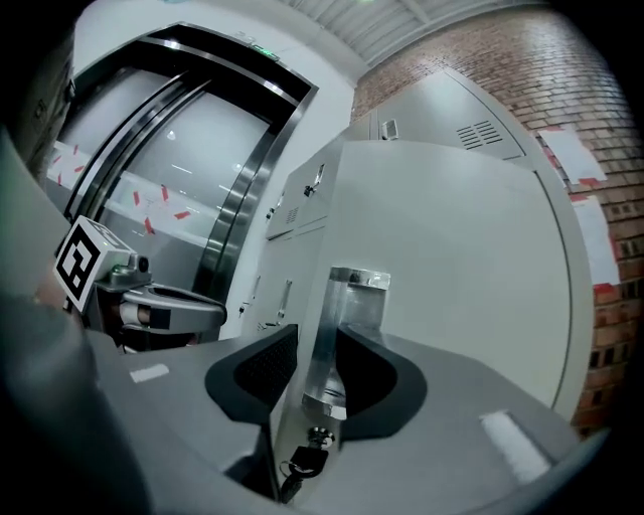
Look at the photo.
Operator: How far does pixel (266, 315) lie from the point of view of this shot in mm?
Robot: 477 mm.
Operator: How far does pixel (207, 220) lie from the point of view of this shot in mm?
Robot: 779 mm.
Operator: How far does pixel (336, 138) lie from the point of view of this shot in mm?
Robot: 554 mm.
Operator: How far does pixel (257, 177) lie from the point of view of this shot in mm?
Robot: 771 mm.
